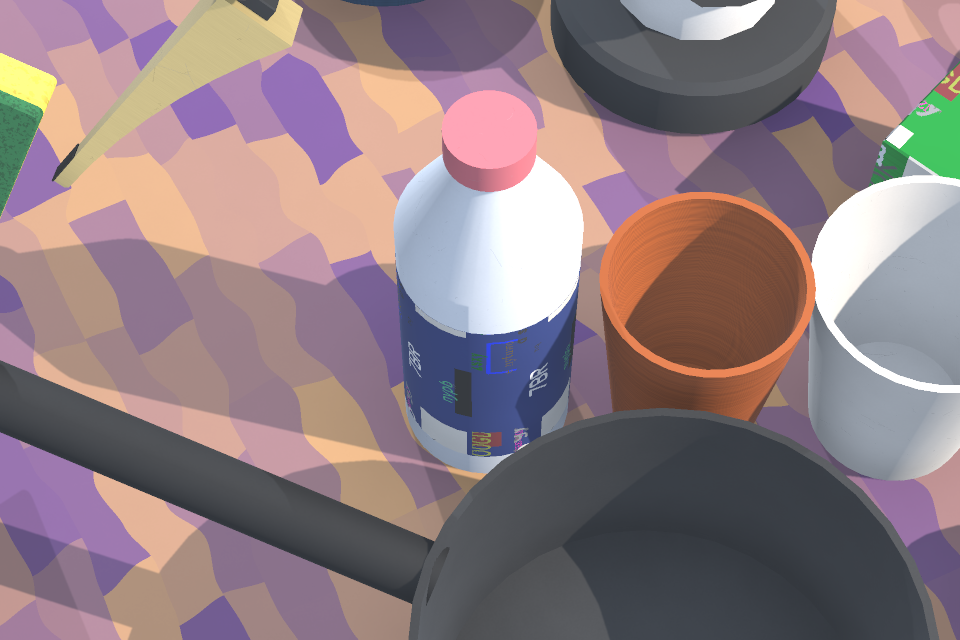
1. What's the camera depth reading for the cup near (702, 304)?
753 mm.
2. What depth would a depth sensor at the camera report for the surface at (488, 633)?
729 mm.
3. Depth to the bottle near (487, 287), please.
650 mm.
4. The surface at (36, 162) and the surface at (909, 177): which is further from the camera?
The surface at (36, 162).
5. What's the distance from my viewpoint to the surface at (399, 401)?
781 mm.
